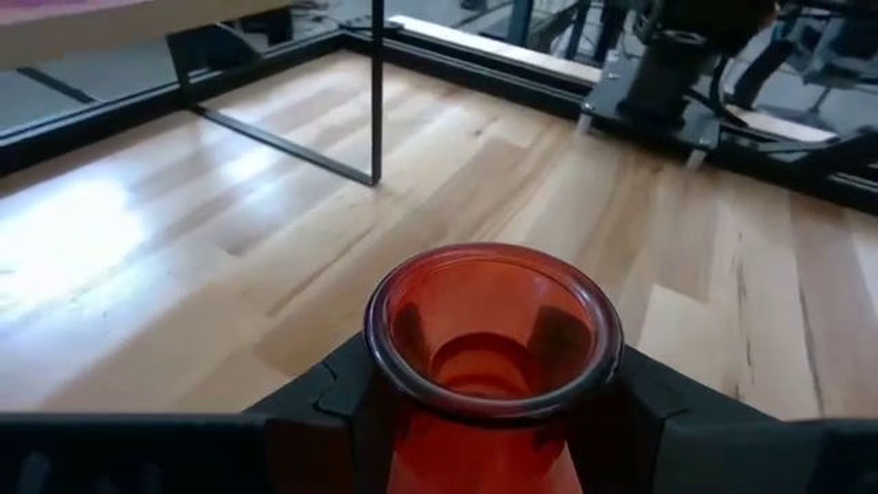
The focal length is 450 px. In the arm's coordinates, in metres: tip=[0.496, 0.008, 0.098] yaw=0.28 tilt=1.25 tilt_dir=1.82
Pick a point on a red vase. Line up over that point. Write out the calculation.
Red vase: pixel (495, 330)
Going straight down, the gripper lands at: (482, 328)
Offset right in the image ≈ 0.000 m
Offset up in the image ≈ -0.009 m
Image right, in the arm's axes = (cos(yaw), sin(yaw)) = (cos(0.28), sin(0.28)) = (0.961, 0.276)
Image up, in the arm's axes = (-sin(yaw), cos(yaw)) = (-0.276, 0.961)
Move = offset right × image right + offset up × image up = 0.000 × (0.961, 0.276) + (-0.009) × (-0.276, 0.961) = (0.002, -0.009) m
Goal = tip + move = (0.496, 0.008) + (0.002, -0.009) = (0.498, -0.001) m
Length of the move = √(0.002² + (-0.009)²) = 0.009 m
Lined up before the move (within 0.02 m)? 0.009 < 0.02, so yes
